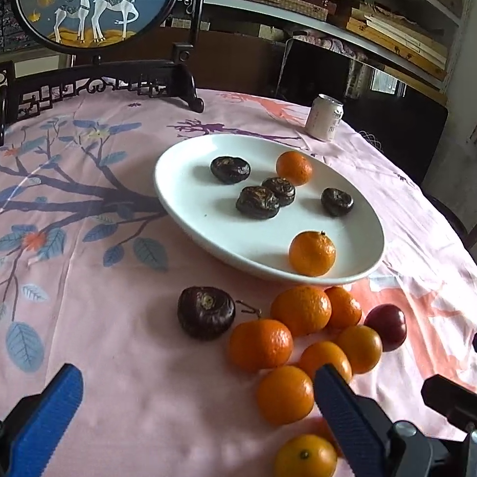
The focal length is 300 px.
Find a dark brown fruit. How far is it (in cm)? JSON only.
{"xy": [206, 309], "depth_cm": 20.3}
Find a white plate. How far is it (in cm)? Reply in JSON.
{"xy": [200, 204], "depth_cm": 29.6}
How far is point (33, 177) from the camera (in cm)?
31.4
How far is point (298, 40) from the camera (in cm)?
85.4
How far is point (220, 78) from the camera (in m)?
1.02
